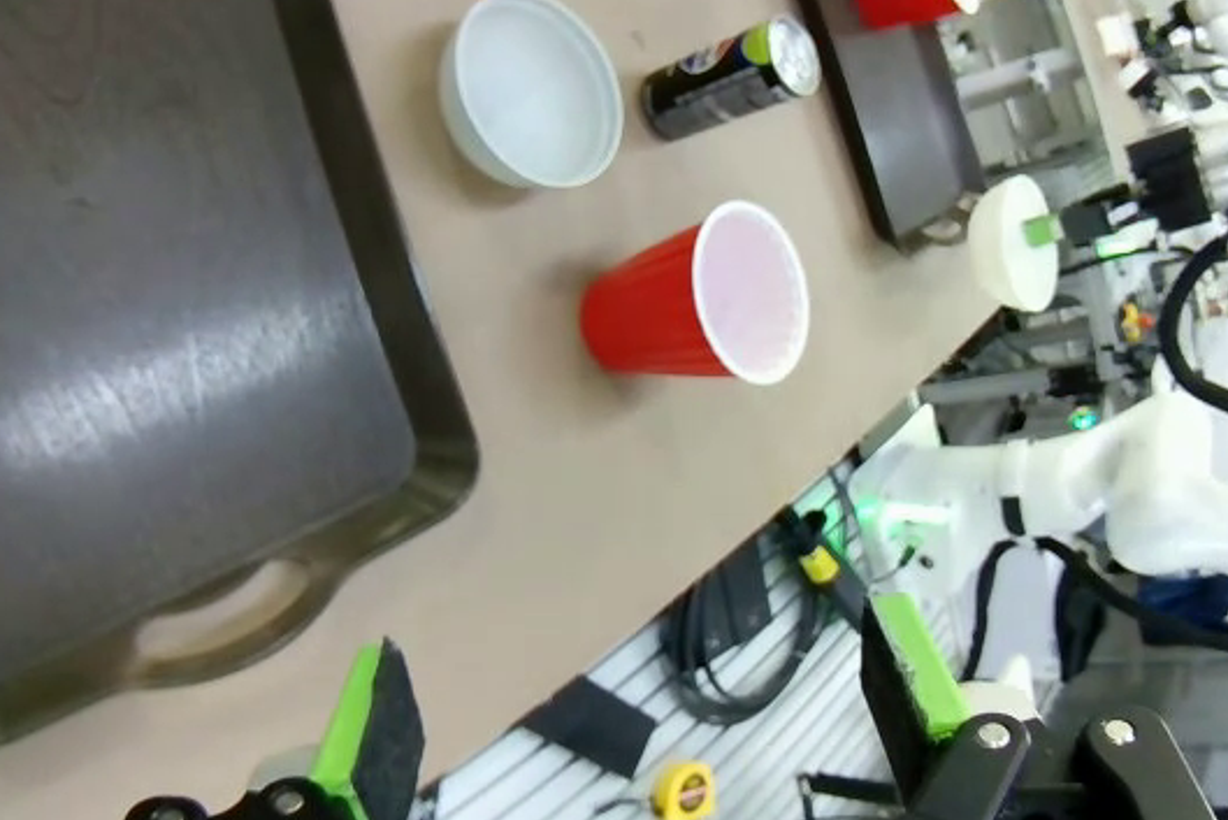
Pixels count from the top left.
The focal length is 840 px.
The width across the can at (767,66) works out to 0.048m.
The 3D distance between the can at (767,66) and the bowl at (530,84) comes to 0.140m.
Relative to the camera, the can at (767,66) sits at a depth of 0.477m.
The z-distance from the camera to the bowl at (530,84) is 0.479m.
